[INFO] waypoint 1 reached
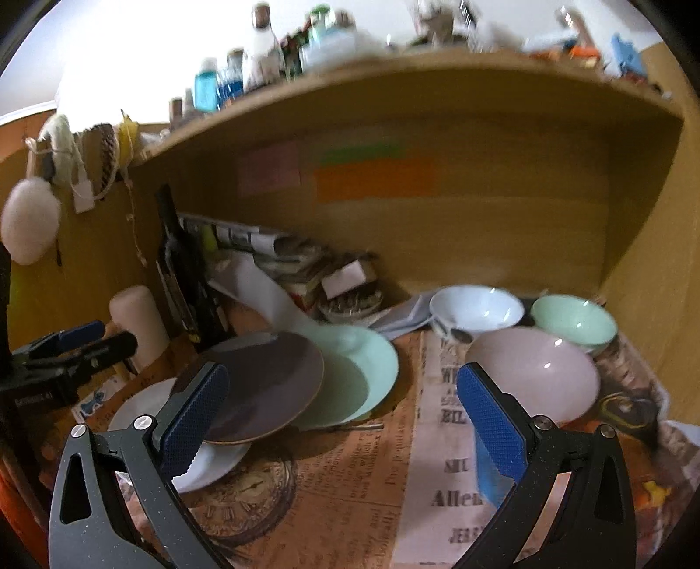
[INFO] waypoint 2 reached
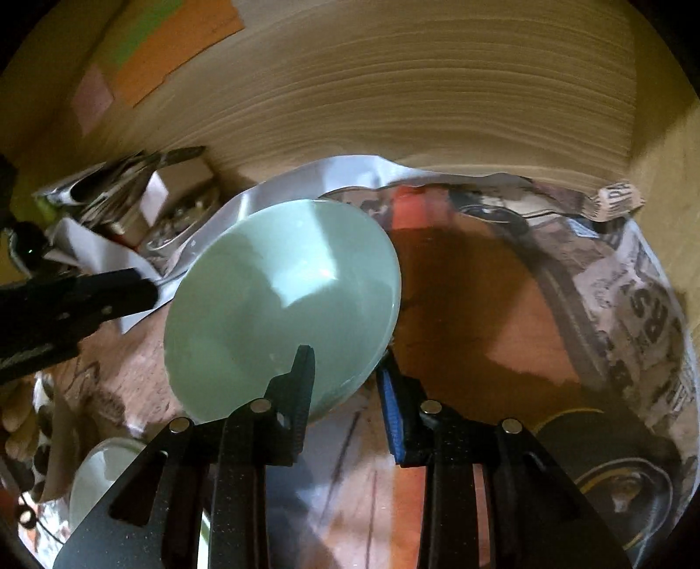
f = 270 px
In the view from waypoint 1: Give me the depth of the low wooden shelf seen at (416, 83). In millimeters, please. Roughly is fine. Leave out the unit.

189

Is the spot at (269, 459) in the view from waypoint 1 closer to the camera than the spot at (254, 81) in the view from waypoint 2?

No.

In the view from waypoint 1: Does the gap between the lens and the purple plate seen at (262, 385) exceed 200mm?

Yes.

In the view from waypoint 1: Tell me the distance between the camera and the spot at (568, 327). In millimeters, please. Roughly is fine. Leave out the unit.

299

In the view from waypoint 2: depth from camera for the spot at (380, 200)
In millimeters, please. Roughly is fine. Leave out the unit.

239

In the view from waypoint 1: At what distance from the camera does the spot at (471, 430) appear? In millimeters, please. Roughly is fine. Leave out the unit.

210

